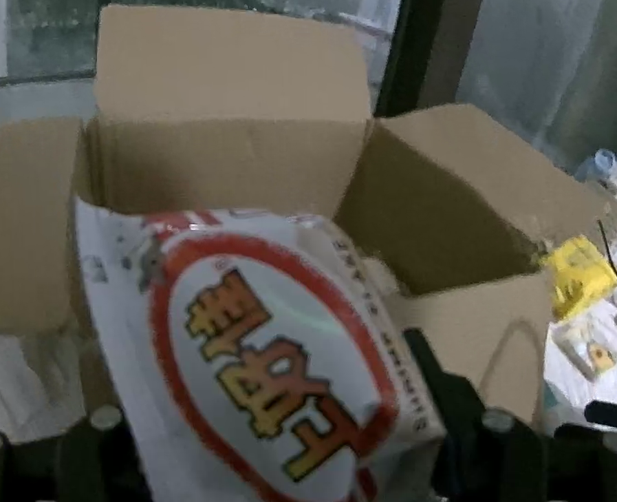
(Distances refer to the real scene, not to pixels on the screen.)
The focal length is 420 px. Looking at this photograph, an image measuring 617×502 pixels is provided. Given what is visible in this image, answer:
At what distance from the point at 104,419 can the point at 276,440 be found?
0.119 ft

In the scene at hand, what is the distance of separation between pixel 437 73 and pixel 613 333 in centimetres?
36.4

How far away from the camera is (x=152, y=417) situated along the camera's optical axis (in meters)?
0.075

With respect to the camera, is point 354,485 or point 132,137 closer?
point 354,485

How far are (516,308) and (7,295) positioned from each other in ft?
0.815

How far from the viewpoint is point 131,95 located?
0.996 feet

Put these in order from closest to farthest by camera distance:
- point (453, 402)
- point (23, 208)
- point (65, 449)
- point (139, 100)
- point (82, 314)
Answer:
point (65, 449) → point (453, 402) → point (82, 314) → point (23, 208) → point (139, 100)

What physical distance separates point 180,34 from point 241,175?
0.464 ft

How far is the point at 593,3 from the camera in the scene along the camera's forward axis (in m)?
0.488

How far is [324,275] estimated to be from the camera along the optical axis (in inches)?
3.79

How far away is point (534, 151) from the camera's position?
0.346m

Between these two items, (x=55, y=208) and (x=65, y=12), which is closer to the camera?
(x=55, y=208)

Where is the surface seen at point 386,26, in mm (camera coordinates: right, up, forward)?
(94, 265, 444)

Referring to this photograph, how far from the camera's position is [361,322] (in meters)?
0.091

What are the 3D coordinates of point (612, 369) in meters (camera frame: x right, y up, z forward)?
(0.313, -0.125, 0.339)

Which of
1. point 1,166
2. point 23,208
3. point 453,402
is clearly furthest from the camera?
point 1,166

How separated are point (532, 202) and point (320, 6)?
305 mm

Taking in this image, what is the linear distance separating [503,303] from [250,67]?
0.286 m

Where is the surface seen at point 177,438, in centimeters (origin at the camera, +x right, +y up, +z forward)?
(-2.5, -3.7, 7.4)

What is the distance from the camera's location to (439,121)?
385 millimetres

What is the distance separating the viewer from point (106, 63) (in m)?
0.294

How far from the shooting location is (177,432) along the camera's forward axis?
7.4 centimetres

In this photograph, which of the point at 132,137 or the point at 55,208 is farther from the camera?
the point at 132,137
